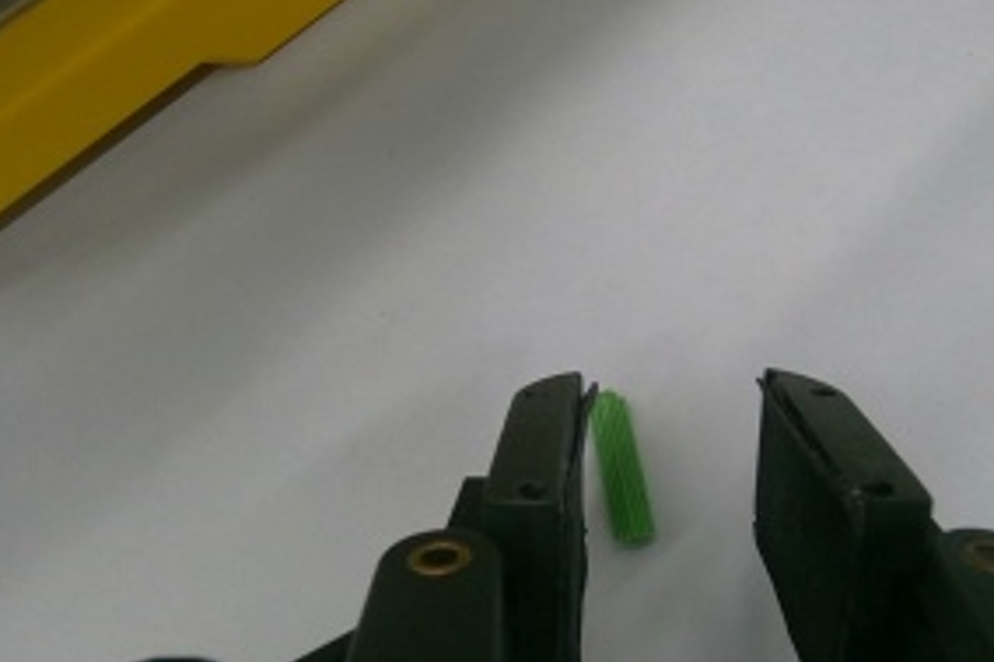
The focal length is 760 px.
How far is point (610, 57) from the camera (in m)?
0.15
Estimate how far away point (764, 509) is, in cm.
10.6
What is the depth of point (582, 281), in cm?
13.9
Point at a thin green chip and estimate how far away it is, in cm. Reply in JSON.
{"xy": [635, 527], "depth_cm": 12.3}
